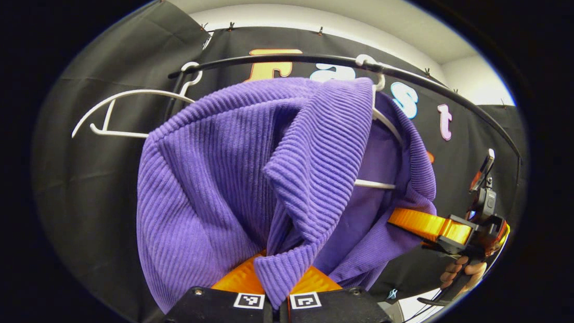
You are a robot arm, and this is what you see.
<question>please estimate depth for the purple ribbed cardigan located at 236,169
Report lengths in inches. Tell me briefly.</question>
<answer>The depth of the purple ribbed cardigan located at 236,169 is 3.9 inches.</answer>
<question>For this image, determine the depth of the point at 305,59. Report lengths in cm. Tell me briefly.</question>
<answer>Looking through the camera, the point at 305,59 is about 19.2 centimetres away.</answer>
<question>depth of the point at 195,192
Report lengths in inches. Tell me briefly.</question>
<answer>From the viewpoint of this photo, the point at 195,192 is 3.6 inches away.</answer>
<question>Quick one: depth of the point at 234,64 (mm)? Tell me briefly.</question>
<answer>From the lens, the point at 234,64 is about 228 millimetres away.</answer>
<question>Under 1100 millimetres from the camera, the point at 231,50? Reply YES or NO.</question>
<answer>YES</answer>
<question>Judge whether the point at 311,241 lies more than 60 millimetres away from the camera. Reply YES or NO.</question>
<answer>YES</answer>
